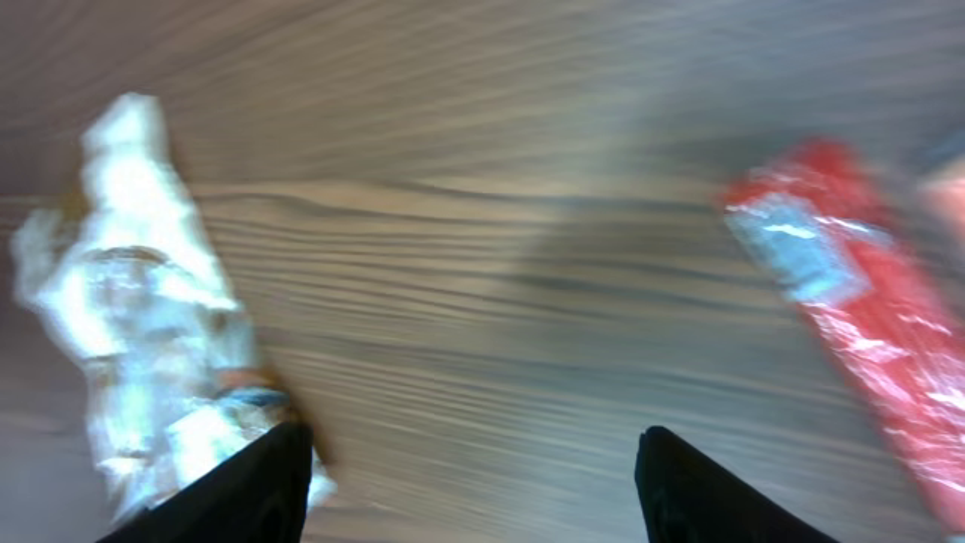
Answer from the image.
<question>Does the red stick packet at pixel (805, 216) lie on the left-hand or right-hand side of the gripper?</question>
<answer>Right!</answer>
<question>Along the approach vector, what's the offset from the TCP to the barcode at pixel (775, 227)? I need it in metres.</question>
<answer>The barcode at pixel (775, 227) is 0.072 m ahead.</answer>
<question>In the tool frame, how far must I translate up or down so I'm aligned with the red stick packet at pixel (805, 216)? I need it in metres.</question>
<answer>Shift 0.024 m up.</answer>
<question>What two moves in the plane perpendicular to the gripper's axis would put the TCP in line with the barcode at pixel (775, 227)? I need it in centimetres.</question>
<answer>The gripper should go 9.2 cm to the right and 2.0 cm up.</answer>
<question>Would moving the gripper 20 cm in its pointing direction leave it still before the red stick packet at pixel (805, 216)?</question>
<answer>no</answer>
